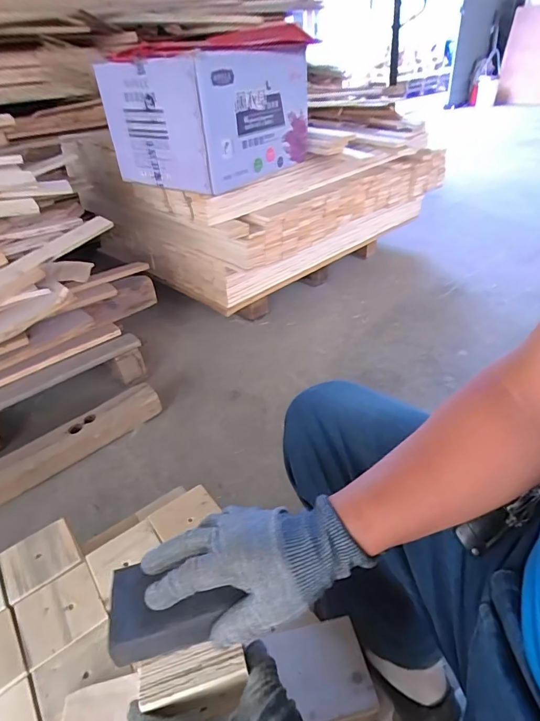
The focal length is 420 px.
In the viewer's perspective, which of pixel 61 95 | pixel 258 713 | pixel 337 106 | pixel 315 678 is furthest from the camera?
pixel 61 95

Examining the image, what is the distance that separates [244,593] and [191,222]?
3.653ft

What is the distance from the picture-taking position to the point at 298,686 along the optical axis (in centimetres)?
41.1

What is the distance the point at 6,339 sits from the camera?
945mm

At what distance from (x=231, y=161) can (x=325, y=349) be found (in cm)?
68.5

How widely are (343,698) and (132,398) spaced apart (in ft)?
3.06

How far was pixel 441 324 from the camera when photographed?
1570 mm

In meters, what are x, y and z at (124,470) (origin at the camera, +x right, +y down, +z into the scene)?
(-0.385, 0.292, 1.105)

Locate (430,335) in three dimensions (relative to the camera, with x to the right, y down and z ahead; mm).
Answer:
(580, -90, 1514)

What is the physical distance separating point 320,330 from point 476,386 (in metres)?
1.17

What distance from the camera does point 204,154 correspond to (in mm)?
1016

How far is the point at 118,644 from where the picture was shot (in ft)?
1.14

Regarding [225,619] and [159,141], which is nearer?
[225,619]

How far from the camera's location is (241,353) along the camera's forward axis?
1488mm

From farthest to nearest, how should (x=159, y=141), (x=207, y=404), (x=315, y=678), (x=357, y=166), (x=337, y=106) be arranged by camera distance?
1. (x=337, y=106)
2. (x=357, y=166)
3. (x=207, y=404)
4. (x=159, y=141)
5. (x=315, y=678)

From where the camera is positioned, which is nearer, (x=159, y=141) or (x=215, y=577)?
(x=215, y=577)

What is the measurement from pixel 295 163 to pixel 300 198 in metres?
0.11

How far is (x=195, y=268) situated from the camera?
4.810 feet

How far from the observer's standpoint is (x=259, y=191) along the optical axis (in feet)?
4.11

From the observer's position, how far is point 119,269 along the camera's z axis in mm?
1350

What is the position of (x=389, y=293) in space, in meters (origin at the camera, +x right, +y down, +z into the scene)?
(0.498, -0.281, 1.744)

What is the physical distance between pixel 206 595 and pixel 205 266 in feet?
3.88

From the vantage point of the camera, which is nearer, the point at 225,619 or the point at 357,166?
the point at 225,619
